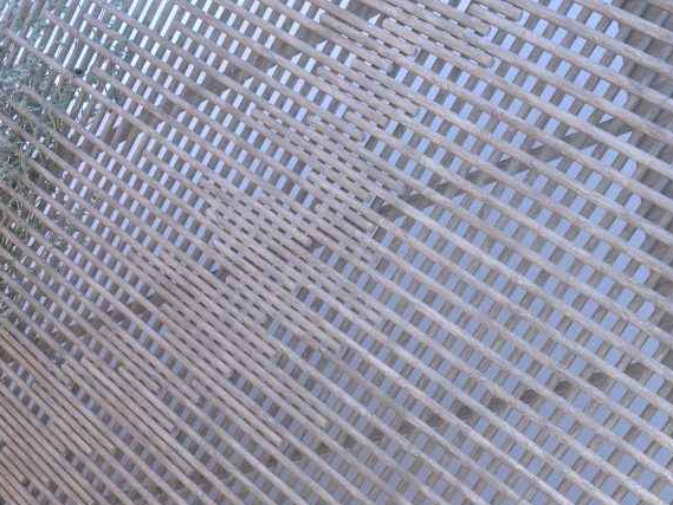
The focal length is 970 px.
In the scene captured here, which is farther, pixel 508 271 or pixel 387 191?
pixel 387 191

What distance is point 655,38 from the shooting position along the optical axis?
329 cm

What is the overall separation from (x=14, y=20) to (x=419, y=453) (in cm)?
305

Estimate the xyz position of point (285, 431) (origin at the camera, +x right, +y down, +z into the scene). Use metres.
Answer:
(-0.18, 0.62, 3.52)

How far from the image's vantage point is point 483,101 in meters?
3.53

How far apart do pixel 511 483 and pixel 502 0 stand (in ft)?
5.28

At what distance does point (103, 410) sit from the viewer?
19.8 feet

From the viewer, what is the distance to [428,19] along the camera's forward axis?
148 inches

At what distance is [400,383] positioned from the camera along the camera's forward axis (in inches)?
131

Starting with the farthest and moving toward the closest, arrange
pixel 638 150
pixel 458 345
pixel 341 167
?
pixel 458 345 → pixel 341 167 → pixel 638 150

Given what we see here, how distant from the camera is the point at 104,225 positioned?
14.5ft

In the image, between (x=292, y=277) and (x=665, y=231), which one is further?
(x=292, y=277)

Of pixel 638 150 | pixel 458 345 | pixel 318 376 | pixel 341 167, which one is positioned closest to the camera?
pixel 638 150

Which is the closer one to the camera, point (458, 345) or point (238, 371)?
point (238, 371)

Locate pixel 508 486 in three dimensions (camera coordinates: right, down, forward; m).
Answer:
(0.54, 0.70, 3.02)

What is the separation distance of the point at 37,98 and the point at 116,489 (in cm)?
183

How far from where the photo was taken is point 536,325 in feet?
10.3

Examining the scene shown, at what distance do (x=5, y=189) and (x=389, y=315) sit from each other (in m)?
2.13

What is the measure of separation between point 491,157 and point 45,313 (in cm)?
203

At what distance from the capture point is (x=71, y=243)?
4.40m

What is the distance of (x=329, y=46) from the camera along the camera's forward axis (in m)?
4.04

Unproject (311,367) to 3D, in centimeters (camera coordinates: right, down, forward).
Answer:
(-9, 39, 355)

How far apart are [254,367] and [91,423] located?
2.79ft
